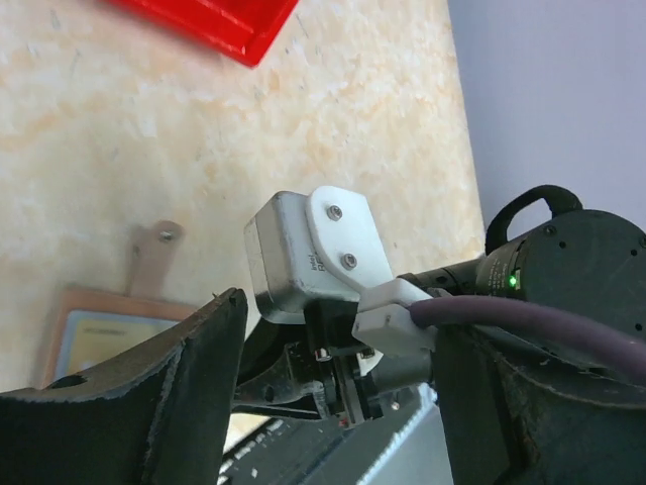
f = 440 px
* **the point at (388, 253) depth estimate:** 51 cm
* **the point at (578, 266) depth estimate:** 15 cm
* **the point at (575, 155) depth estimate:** 69 cm
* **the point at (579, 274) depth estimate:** 15 cm
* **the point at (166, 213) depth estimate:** 31 cm
